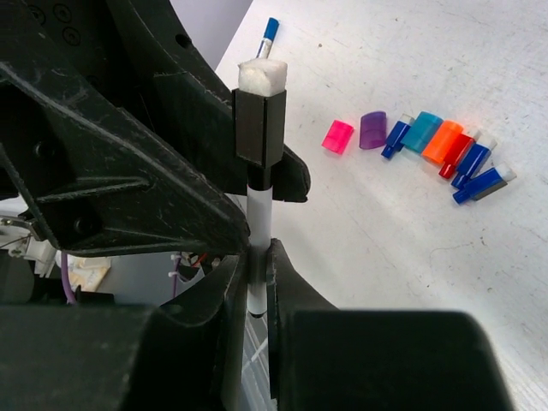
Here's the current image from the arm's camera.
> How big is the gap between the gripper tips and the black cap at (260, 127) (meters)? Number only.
0.065
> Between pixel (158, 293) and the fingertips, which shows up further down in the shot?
pixel (158, 293)
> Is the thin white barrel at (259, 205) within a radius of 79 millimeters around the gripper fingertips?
yep
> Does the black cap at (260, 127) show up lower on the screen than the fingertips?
nope
